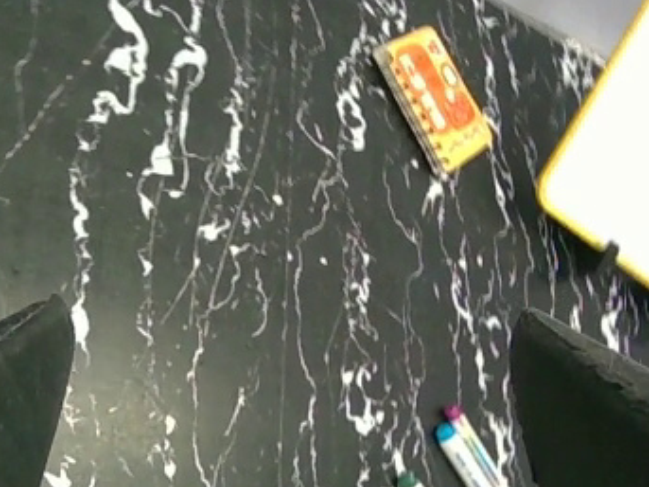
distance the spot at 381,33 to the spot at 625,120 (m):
0.21
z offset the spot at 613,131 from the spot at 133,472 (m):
0.25
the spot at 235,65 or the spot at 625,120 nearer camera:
spot at 235,65
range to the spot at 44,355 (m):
0.13
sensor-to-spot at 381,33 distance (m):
0.57
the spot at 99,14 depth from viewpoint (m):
0.41
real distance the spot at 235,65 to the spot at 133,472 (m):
0.25
